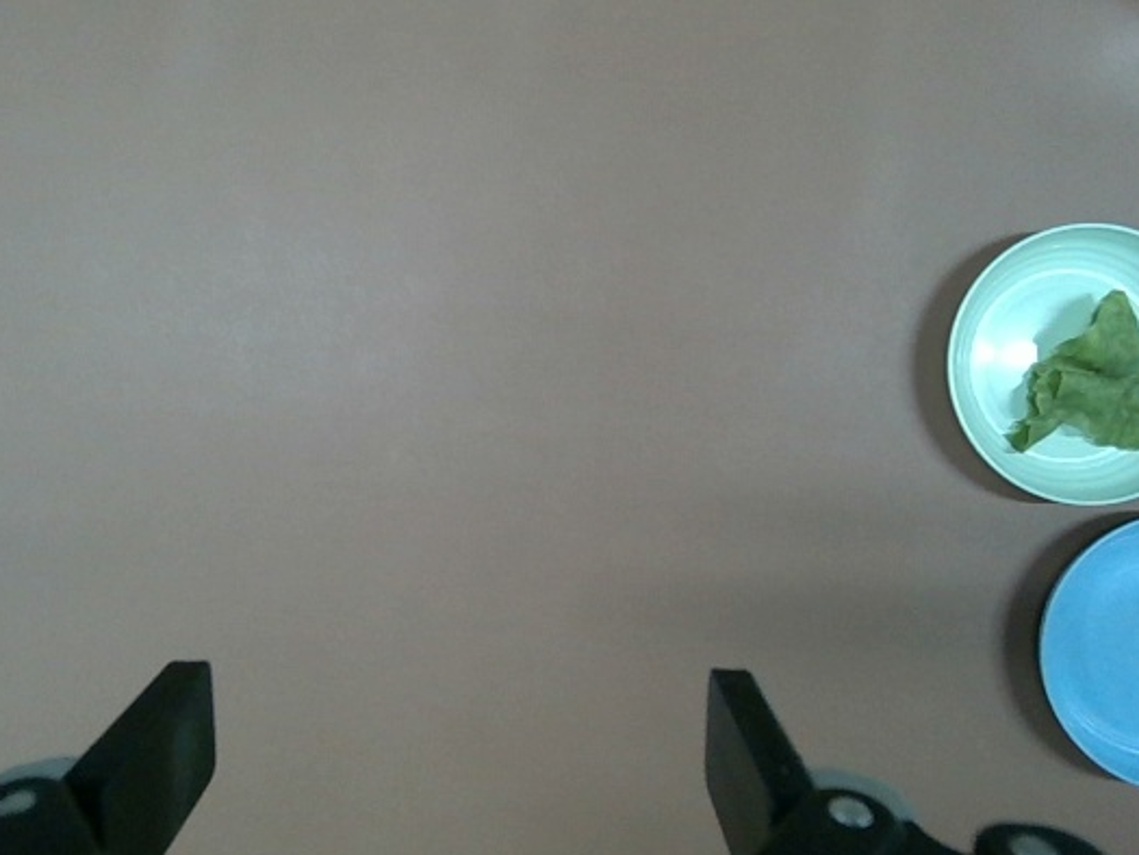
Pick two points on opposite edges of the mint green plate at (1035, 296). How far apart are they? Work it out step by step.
Physical size ~ 19.6 cm
Edges: (1074, 226), (1074, 502)
Size in pixels = 502 - 226 = 276 px
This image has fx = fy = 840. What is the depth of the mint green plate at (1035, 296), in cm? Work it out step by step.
Depth = focal length * physical size / size in pixels = 840 * 19.6 / 276 = 59.7 cm
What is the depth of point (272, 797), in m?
0.624
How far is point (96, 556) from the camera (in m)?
0.627
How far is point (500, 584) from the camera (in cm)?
61.9
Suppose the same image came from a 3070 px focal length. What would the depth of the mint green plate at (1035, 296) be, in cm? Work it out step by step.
Depth = focal length * physical size / size in pixels = 3070 * 19.6 / 276 = 218.0 cm
